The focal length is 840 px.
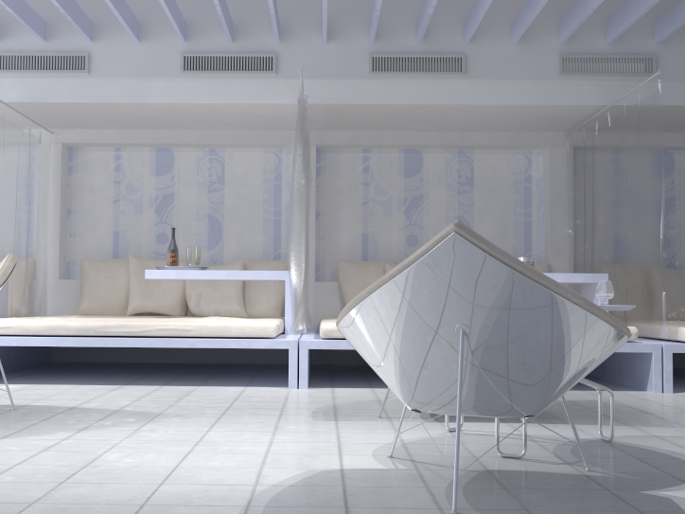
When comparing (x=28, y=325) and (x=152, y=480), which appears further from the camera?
(x=28, y=325)

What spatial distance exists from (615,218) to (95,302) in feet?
13.6

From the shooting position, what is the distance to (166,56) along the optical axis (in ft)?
20.4

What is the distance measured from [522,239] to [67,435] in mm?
5016

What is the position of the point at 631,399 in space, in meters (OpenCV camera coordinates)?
(1.62, 0.80, 4.78)

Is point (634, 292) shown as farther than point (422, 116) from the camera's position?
No

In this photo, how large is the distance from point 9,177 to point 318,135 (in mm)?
2546

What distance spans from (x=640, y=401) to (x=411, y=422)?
1.63 m

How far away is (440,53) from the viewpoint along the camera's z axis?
6272 millimetres

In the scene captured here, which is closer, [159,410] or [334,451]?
[334,451]

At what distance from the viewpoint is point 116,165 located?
7.38m

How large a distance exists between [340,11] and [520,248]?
262cm

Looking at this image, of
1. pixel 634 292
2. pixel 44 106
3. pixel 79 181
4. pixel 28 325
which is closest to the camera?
pixel 28 325

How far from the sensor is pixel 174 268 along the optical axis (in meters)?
6.03

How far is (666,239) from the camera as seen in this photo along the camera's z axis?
7.46 metres

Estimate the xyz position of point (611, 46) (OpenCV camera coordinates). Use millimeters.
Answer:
(1989, -1554, 6307)

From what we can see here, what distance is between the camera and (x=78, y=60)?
619 cm

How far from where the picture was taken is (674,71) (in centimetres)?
631

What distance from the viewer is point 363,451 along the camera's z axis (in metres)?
3.03

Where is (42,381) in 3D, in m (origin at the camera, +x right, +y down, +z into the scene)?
(-1.94, 0.81, 5.34)

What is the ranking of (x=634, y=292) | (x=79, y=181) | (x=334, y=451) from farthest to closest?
(x=79, y=181) → (x=634, y=292) → (x=334, y=451)

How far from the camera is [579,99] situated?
247 inches

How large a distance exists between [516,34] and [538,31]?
0.85ft
